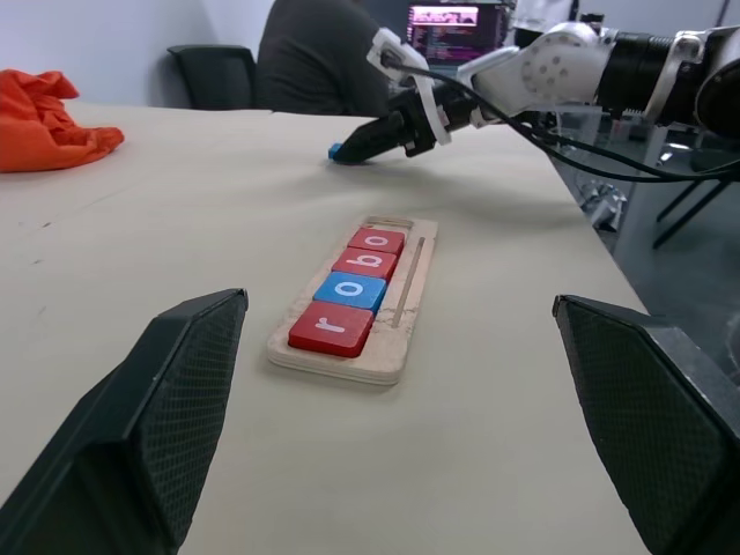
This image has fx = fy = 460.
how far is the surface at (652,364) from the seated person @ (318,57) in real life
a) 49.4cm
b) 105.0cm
b
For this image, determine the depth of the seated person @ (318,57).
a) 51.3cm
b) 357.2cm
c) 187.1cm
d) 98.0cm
d
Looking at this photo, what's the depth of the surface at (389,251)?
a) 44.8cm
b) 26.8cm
b
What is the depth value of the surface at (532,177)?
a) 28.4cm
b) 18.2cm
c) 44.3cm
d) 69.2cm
c
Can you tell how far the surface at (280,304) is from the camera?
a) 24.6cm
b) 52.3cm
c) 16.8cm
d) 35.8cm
a
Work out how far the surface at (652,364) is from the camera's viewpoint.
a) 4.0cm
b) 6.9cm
b
